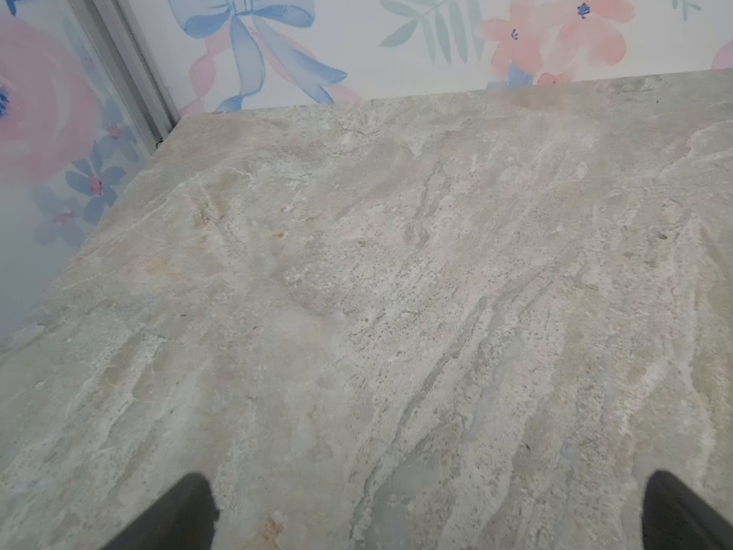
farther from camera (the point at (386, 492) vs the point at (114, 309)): the point at (114, 309)
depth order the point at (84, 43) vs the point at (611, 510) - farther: the point at (84, 43)
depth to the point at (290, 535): 20 cm
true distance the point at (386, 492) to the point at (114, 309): 21 cm
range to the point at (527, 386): 22 cm
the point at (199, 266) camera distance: 33 cm
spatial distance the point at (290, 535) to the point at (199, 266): 19 cm
